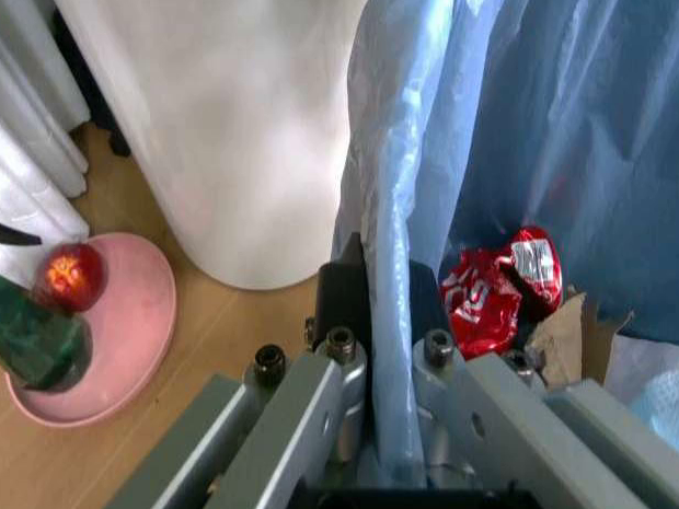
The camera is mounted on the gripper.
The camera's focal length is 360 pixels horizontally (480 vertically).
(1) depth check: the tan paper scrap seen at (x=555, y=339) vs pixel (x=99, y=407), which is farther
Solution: pixel (x=99, y=407)
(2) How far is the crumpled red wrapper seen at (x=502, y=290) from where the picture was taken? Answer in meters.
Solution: about 0.225 m
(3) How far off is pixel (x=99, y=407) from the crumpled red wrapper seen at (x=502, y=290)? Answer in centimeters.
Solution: about 48.1 cm
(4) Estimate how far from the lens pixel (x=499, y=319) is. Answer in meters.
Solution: about 0.222 m
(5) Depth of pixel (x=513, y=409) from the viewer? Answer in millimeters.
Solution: about 69 mm
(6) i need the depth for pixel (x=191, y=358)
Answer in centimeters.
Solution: about 48.5 cm
